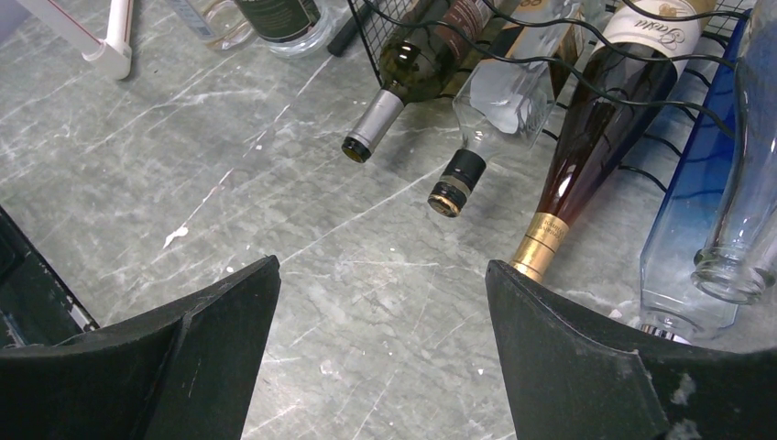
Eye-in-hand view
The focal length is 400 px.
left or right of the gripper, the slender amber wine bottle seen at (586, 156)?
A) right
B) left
A
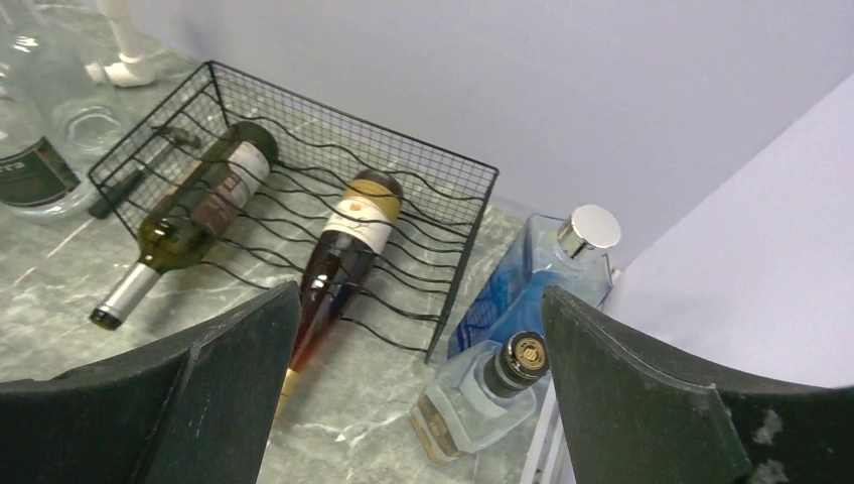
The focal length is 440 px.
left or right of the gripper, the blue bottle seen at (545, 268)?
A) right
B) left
A
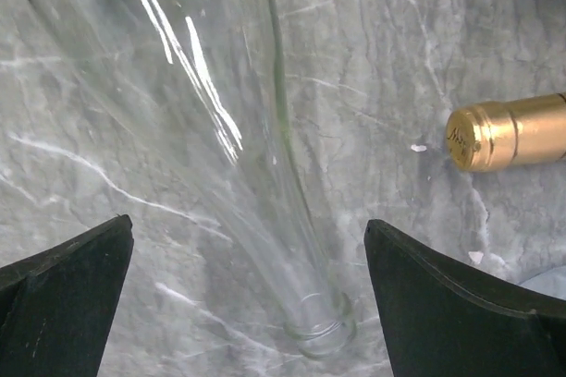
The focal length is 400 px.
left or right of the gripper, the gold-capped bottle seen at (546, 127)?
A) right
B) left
A
